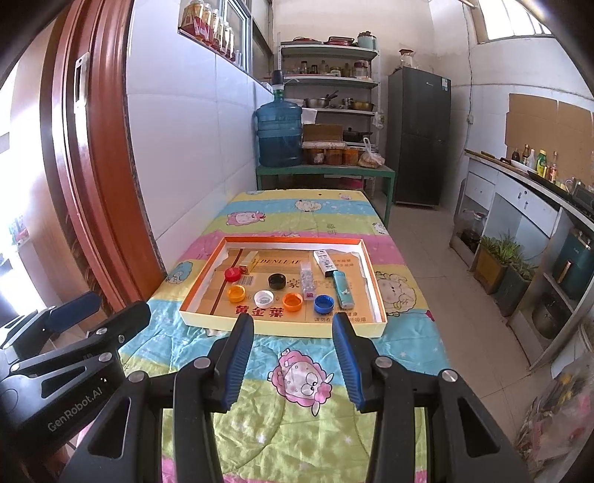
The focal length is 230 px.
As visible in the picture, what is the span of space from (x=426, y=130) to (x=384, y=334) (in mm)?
2277

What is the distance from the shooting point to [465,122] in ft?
4.882

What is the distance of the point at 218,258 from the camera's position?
455 millimetres

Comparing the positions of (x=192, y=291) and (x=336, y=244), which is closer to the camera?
(x=192, y=291)

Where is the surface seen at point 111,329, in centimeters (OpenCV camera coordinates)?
(-10.1, 3.9, 9.2)

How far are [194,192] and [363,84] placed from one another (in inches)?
87.31

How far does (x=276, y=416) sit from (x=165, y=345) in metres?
0.196

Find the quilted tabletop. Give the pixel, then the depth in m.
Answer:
[297, 405], 0.223 m

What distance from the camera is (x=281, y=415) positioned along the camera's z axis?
212 mm

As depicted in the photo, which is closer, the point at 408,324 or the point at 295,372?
the point at 295,372

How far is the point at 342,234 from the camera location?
554 millimetres

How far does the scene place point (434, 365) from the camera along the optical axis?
0.247m

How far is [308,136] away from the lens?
123.4 cm

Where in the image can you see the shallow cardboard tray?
[375, 286]

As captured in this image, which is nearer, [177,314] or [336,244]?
[177,314]

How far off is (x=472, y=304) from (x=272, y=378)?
1271 millimetres

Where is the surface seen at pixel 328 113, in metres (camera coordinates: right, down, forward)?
(0.366, -1.560, 2.055)

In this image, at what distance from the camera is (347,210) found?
2.247 feet

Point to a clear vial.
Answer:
(306,281)

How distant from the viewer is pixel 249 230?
583mm
